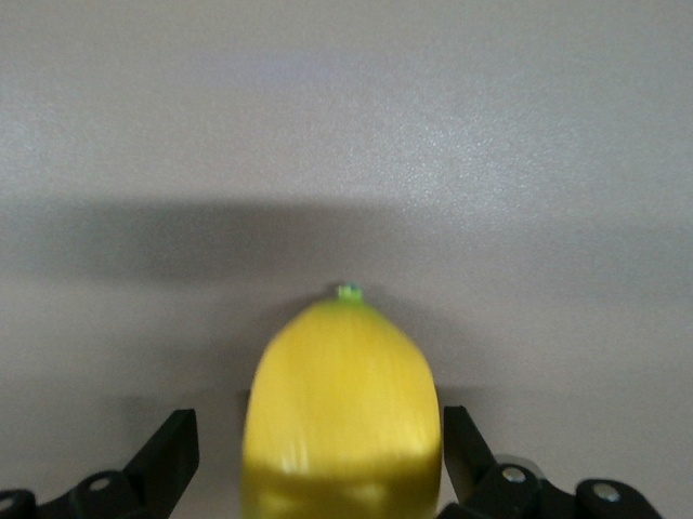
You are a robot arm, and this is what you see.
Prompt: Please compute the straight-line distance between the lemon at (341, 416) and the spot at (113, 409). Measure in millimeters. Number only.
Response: 101

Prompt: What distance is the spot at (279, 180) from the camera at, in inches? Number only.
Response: 5.8

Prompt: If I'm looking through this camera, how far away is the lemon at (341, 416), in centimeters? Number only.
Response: 11.3

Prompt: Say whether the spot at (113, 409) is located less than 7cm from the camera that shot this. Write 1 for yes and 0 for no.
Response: 0

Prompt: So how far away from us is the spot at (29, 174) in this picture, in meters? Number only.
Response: 0.147

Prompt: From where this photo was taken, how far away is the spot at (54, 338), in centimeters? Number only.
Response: 15.5

